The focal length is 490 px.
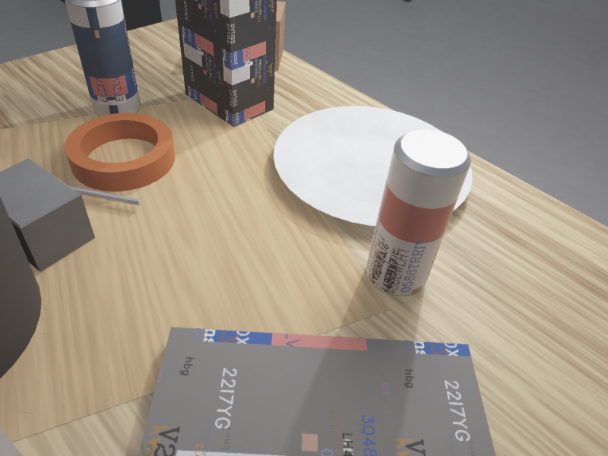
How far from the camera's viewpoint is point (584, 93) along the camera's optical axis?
245.6 cm

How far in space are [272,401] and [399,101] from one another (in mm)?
2121

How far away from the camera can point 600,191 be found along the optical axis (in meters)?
1.89

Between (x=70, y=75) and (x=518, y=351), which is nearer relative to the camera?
(x=518, y=351)

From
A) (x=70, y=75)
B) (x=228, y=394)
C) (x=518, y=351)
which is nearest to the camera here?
(x=228, y=394)

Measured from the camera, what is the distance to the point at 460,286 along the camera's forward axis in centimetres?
42.8

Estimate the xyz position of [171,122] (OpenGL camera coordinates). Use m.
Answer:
(-0.155, 0.123, -0.577)

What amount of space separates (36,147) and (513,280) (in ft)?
1.63

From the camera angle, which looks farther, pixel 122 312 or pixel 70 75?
pixel 70 75

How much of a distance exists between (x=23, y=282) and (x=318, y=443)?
232 millimetres

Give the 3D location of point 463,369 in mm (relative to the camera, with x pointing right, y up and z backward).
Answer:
(113, -100, -350)

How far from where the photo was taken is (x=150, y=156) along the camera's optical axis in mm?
489

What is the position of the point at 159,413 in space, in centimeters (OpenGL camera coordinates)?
(-9.2, -11.8, -31.3)

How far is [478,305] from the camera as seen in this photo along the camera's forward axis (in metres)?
0.41

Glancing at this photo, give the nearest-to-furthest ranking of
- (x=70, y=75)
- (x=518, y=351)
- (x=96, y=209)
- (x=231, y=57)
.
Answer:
1. (x=518, y=351)
2. (x=96, y=209)
3. (x=231, y=57)
4. (x=70, y=75)

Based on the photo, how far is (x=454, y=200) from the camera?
34.7cm

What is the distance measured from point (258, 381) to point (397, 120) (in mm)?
374

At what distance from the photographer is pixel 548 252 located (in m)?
0.47

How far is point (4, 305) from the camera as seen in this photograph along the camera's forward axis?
324mm

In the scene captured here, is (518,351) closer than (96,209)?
Yes

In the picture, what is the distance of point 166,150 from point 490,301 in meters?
0.34

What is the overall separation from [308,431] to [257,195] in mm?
249

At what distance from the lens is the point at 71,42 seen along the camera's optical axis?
2471 millimetres
